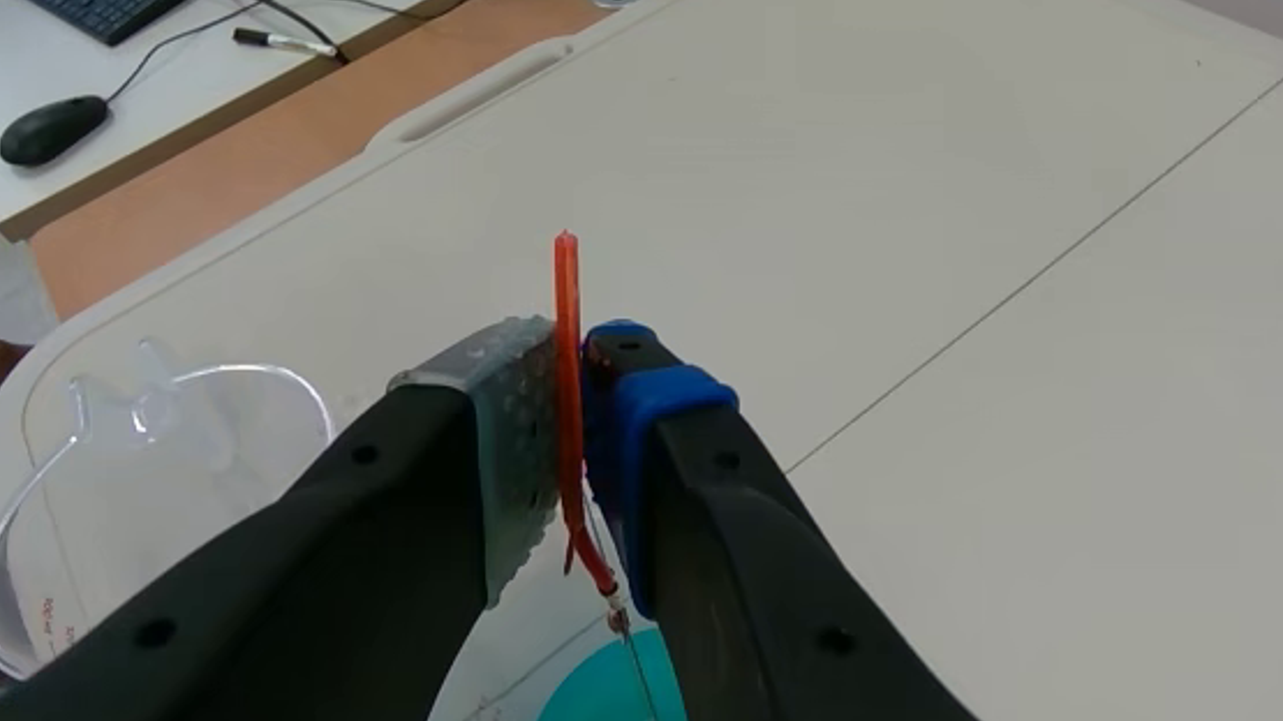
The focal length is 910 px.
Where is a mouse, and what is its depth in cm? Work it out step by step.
Position in the image: (58, 125)
Edges: (6, 159), (98, 97)
Size in pixels = sqrt((98 - 6)**2 + (159 - 97)**2) = 111 px
True size ~ 10.0 cm
Distance from the camera = focal length * true size / size in pixels = 910 * 10.0 / 111 = 82.0 cm
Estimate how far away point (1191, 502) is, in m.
0.292
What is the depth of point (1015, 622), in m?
0.277
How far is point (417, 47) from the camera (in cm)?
89.3
